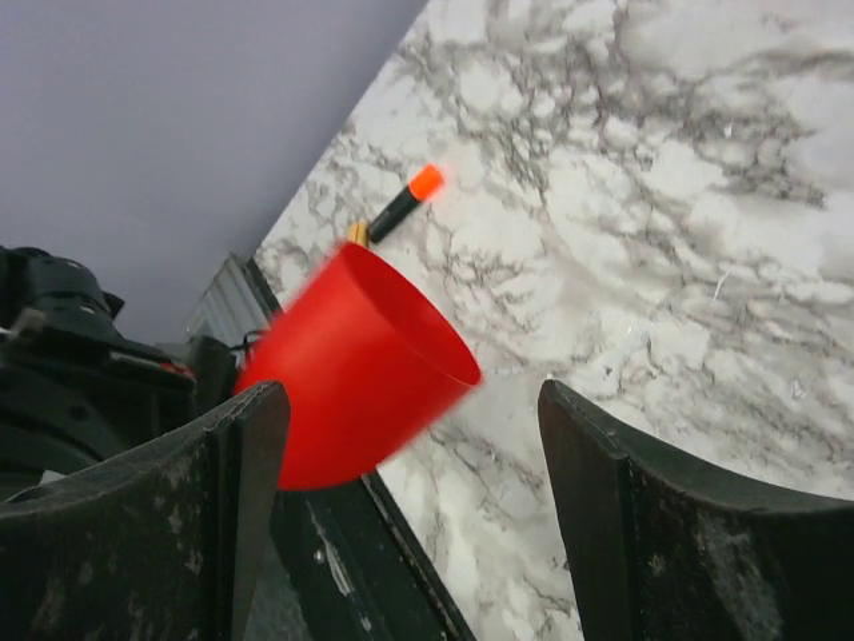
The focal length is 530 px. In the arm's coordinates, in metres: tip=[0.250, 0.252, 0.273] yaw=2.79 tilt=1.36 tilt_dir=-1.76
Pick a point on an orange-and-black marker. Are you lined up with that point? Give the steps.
Orange-and-black marker: pixel (429, 180)
Where the gripper would land if lowered vertically: (663, 490)
Error right in the image ~ -0.169 m
Error up in the image ~ 0.325 m
Image right, in the arm's axes = (cos(yaw), sin(yaw)) = (cos(2.79), sin(2.79)) = (-0.939, 0.344)
Image up, in the arm's axes = (-sin(yaw), cos(yaw)) = (-0.344, -0.939)
Move = error right * image right + error up * image up = -0.169 * (-0.939, 0.344) + 0.325 * (-0.344, -0.939) = (0.047, -0.363) m
New position = tip + move = (0.250, 0.252) + (0.047, -0.363) = (0.297, -0.111) m
Distance to move = sqrt(0.047**2 + (-0.363)**2) = 0.366 m
Lined up (within 0.02 m)? 0.366 >= 0.02, so no
